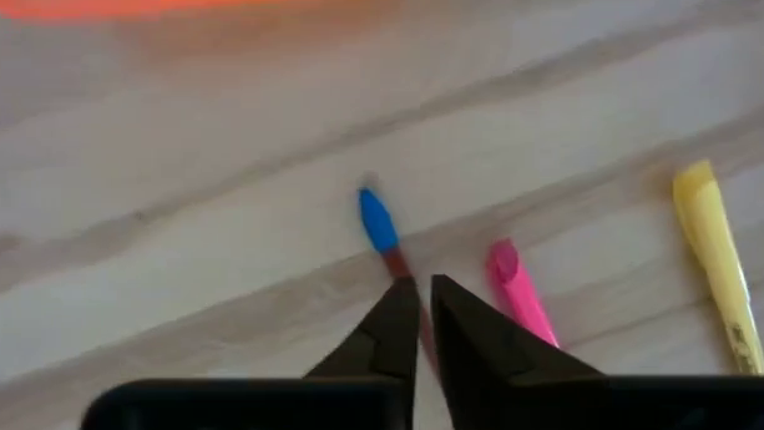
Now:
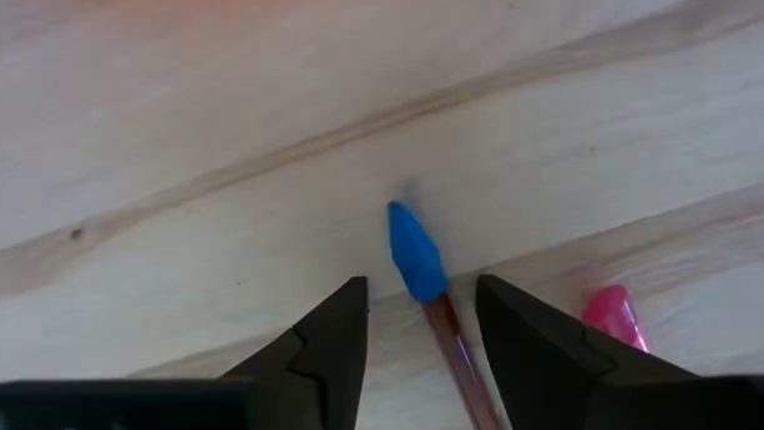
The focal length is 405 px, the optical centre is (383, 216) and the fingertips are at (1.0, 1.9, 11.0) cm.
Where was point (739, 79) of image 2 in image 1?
[567, 112]
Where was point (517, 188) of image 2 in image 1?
[442, 177]
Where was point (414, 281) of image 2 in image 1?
[376, 239]
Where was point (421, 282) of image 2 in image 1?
[381, 240]
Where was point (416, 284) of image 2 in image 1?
[378, 241]
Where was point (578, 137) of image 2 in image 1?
[477, 146]
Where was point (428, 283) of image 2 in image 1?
[385, 240]
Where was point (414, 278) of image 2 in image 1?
[376, 237]
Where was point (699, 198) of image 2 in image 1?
[555, 181]
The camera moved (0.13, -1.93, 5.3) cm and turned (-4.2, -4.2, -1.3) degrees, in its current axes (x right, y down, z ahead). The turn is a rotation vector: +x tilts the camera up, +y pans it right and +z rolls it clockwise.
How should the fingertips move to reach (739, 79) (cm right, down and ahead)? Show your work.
In image 1: (567, 112)
Lens distortion: small
Without the rotation = (567, 112) rotated by (4.2, 4.2, 1.3) degrees = (612, 80)
Parallax in x = 612 - 739 = -127 px
Pixels from centre = 612 - 383 = 229 px
Depth = (focal length · move right - pixels from centre · move ahead) / parallax = (405 · 0.13 - 229 · 5.3) / (-127) = (52.65 - 1213.7) / (-127) = -1161.05 / (-127) = 9.1 cm
Right of the camera = (x - centre x) · depth / focal length = (739 - 383) · 9.1 / 405 = 8.0 cm
Down from the camera = (y - centre y) · depth / focal length = (79 - 216) · 9.1 / 405 = -3.1 cm
Offset = (right, down, depth) - fingertips = (8.0, -3.1, 9.1) - (1.0, 1.9, 11.0) = (7.0, -5.0, -1.9) cm
Is that point where the fingertips would close? no
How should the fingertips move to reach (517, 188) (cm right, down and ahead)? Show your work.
In image 1: (442, 177)
Lens distortion: small
Without the rotation = (442, 177) rotated by (4.2, 4.2, 1.3) degrees = (475, 148)
Parallax in x = 475 - 517 = -42 px
Pixels from centre = 475 - 383 = 92 px
Depth = (focal length · move right - pixels from centre · move ahead) / parallax = (405 · 0.13 - 92 · 5.3) / (-42) = (52.65 - 487.6) / (-42) = -434.95 / (-42) = 10.4 cm
Right of the camera = (x - centre x) · depth / focal length = (517 - 383) · 10.4 / 405 = 3.4 cm
Down from the camera = (y - centre y) · depth / focal length = (188 - 216) · 10.4 / 405 = -0.7 cm
Offset = (right, down, depth) - fingertips = (3.4, -0.7, 10.4) - (1.0, 1.9, 11.0) = (2.4, -2.6, -0.6) cm
Is that point where the fingertips would close? no
